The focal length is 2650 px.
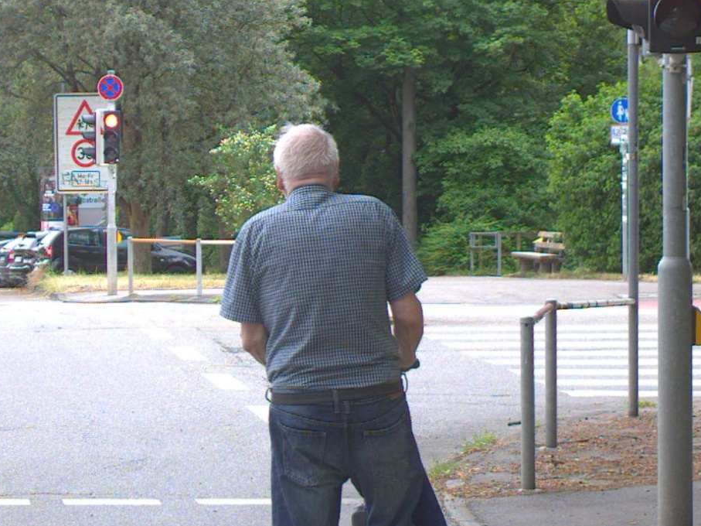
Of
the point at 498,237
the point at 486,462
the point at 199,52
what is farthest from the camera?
the point at 498,237

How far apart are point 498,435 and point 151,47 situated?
110 feet

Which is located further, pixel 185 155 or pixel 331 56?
pixel 331 56

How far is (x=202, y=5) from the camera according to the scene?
51.1 meters

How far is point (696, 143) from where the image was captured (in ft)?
145

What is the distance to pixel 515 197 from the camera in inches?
2372

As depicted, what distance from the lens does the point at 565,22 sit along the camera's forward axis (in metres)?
62.4

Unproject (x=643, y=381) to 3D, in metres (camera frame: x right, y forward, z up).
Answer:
(2.60, 23.65, -1.05)

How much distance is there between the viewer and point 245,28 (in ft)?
171

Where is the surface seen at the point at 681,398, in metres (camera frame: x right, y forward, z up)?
(2.77, 22.31, -1.13)

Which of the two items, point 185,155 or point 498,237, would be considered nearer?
point 185,155

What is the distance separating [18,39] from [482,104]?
13251 millimetres

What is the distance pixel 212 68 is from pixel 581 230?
12.8 m

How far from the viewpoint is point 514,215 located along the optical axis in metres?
60.1

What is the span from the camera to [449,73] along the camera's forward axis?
61.5m

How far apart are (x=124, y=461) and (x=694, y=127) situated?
2959 cm

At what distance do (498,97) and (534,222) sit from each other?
408cm

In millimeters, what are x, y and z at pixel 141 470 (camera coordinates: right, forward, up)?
(-1280, 16131, -1259)

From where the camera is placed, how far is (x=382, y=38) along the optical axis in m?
60.7

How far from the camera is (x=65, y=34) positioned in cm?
5320

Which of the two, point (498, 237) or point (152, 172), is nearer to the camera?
point (152, 172)

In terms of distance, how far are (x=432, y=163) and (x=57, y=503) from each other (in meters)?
48.7

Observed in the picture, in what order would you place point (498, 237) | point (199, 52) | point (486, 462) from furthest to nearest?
point (498, 237) → point (199, 52) → point (486, 462)
